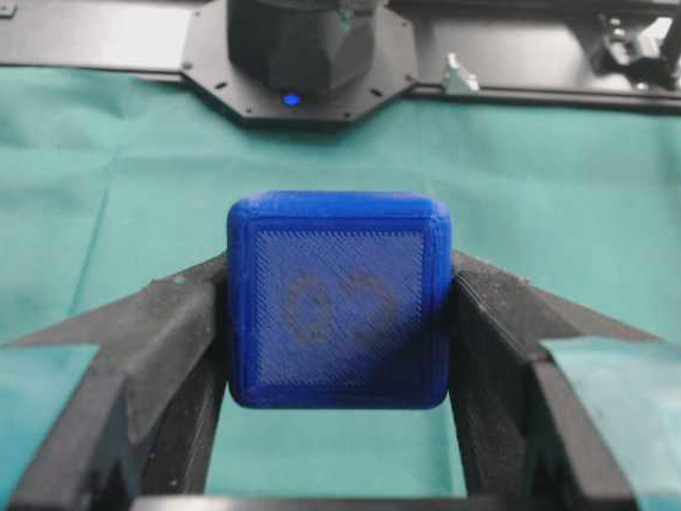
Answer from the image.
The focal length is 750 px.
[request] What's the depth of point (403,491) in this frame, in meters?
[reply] 0.425
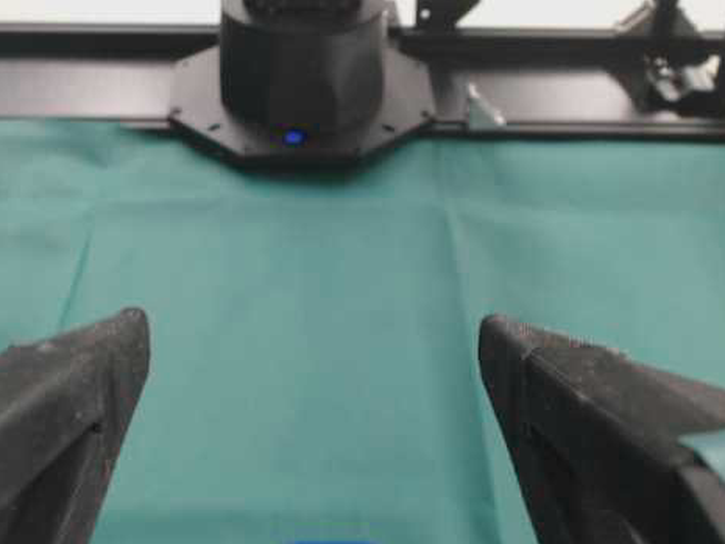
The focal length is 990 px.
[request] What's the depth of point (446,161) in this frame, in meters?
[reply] 0.726
